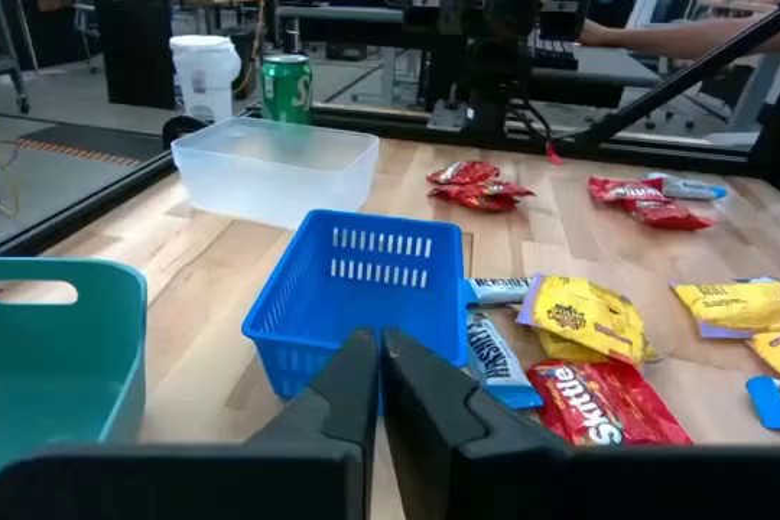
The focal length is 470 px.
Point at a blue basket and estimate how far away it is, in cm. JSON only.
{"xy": [369, 272], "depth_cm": 36.4}
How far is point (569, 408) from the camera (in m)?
0.252
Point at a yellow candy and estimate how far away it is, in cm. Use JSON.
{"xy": [734, 305], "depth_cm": 33.0}
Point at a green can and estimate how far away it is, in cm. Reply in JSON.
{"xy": [285, 71], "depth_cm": 55.8}
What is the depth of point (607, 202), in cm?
52.4
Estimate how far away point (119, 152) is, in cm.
323.8
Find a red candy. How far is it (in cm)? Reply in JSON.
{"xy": [660, 215], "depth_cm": 46.8}
